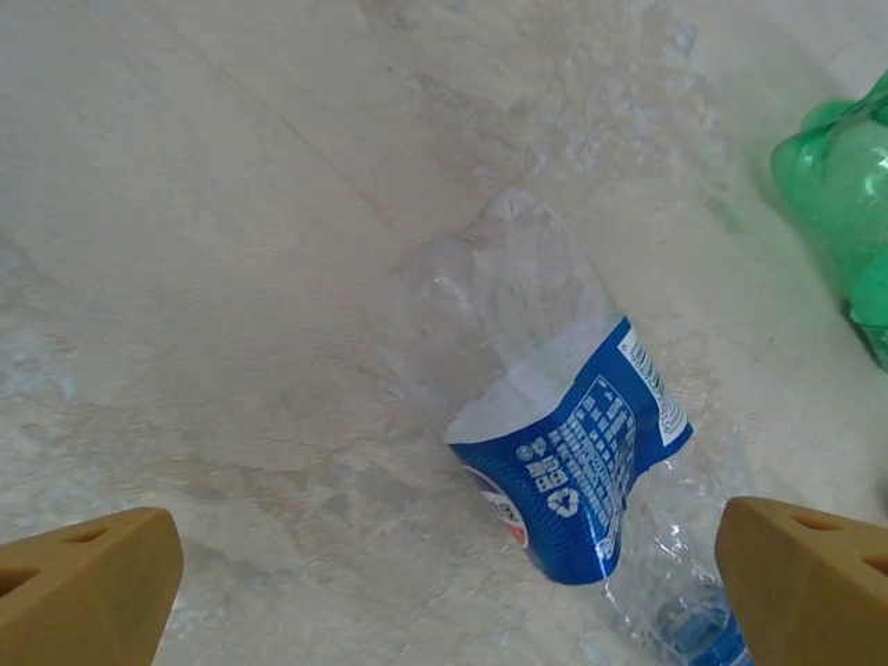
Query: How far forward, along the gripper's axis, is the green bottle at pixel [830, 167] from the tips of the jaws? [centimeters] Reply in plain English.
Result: The gripper's remaining advance to be level with the green bottle at pixel [830, 167] is 10.9 centimeters.
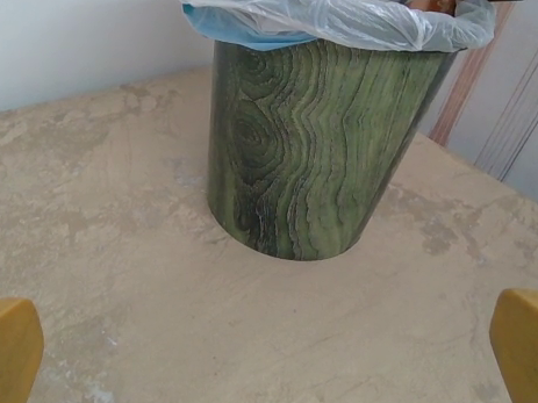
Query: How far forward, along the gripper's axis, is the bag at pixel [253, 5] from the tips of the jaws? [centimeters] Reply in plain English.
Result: The gripper's remaining advance to be level with the bag at pixel [253, 5] is 23.5 centimeters.
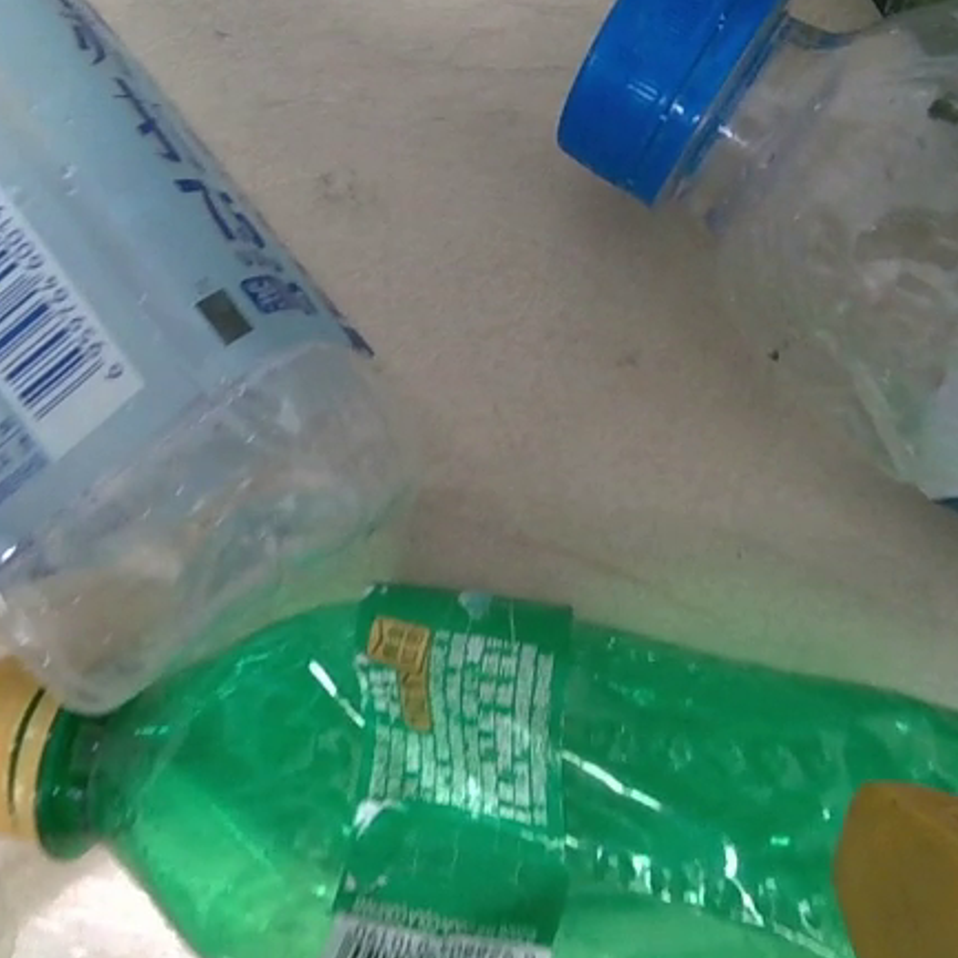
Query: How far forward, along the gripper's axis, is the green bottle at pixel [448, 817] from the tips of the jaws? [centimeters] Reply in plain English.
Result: The gripper's remaining advance to be level with the green bottle at pixel [448, 817] is 2.1 centimeters.
